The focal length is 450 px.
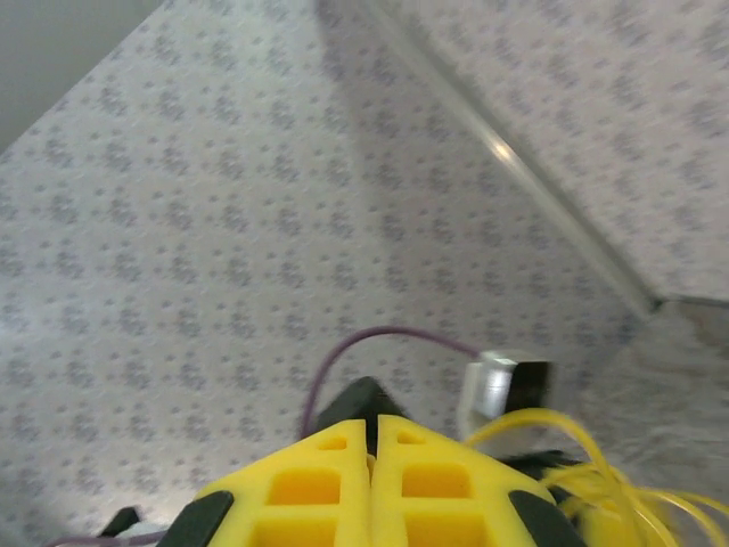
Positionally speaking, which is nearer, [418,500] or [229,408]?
[418,500]

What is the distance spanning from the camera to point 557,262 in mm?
798

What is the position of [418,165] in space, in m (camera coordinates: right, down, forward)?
(0.090, -0.185, 0.759)

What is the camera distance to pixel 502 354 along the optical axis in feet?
0.893

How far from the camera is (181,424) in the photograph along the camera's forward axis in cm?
72.3

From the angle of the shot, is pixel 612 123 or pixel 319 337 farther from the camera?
pixel 319 337

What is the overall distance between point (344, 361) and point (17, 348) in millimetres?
513

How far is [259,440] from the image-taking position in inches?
29.16

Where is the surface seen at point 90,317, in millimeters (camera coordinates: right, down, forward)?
(-437, 69, 699)

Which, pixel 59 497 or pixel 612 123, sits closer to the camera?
pixel 612 123

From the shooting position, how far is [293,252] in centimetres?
73.7

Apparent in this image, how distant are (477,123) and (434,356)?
1.328ft

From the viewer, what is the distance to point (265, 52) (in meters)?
0.719

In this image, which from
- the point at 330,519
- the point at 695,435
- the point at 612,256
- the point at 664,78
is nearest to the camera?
the point at 330,519

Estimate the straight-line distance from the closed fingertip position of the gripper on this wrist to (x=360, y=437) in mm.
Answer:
12

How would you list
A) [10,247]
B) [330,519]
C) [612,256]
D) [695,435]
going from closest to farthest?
[330,519] < [695,435] < [10,247] < [612,256]

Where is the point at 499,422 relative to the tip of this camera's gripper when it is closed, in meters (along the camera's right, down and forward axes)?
(0.078, 0.052, 0.169)

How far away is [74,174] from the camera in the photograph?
68.8 centimetres

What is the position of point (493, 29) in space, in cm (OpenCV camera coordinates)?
(17.1, -32.7, 58.9)

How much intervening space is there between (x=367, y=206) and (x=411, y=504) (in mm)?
704

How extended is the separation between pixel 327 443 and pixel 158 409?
0.743 metres

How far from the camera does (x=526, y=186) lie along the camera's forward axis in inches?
30.65

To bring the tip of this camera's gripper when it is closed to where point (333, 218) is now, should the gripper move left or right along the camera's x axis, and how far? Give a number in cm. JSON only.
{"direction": "left", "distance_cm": 5.6}

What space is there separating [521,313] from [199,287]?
0.553m

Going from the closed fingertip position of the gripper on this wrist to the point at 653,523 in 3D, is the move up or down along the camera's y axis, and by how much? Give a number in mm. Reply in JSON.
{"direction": "down", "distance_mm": 79}

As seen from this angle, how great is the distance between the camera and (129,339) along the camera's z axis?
708 millimetres

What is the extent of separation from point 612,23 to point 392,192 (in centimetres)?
38.6
